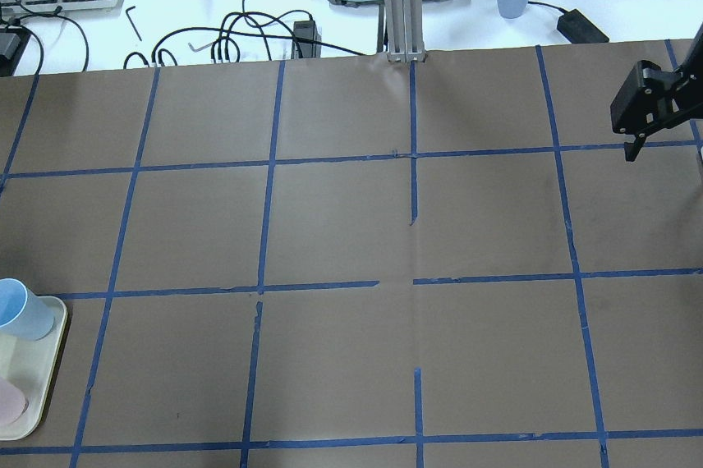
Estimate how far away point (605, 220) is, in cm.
91.1
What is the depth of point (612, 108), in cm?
49.1
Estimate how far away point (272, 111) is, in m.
1.04
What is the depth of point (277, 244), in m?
0.93
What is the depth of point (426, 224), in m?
0.93
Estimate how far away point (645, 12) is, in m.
1.20
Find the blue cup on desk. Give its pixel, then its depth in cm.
(509, 6), 118.2 cm
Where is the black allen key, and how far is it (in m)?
(130, 8), 1.288 m
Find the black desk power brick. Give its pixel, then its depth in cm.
(572, 24), 116.6 cm
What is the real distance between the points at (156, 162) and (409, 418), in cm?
63.3
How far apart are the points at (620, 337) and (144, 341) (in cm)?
70.7
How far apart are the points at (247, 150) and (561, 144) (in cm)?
54.4
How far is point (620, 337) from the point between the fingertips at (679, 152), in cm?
35.8
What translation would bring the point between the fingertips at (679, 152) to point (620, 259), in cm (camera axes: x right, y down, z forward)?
7.4, 8.1, 34.2
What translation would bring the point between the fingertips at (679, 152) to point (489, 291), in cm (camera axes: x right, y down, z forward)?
-12.8, 13.1, 32.9
